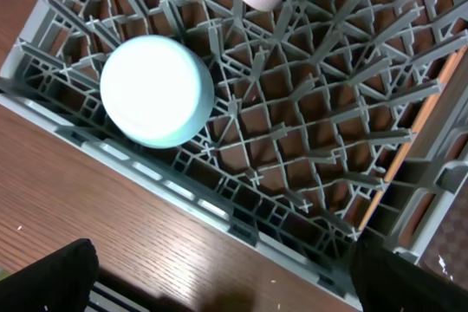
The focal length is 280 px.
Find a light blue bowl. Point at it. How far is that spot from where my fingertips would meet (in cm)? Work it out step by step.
Where the fingertips would meet: at (217, 256), depth: about 9.5 cm
Light blue bowl: at (156, 89), depth: about 26.6 cm
Ahead = object depth - fingertip depth = 26.6 - 9.5 = 17.1 cm
Right of the fingertips: about -6.0 cm
Down from the fingertips: about -9.7 cm
Total distance = sqrt(ahead^2 + right^2 + down^2) = sqrt(17.1^2 + (-6.0)^2 + (-9.7)^2) = 20.6 cm
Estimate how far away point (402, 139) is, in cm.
27.3
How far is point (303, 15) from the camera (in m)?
0.342
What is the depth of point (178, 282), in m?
0.362
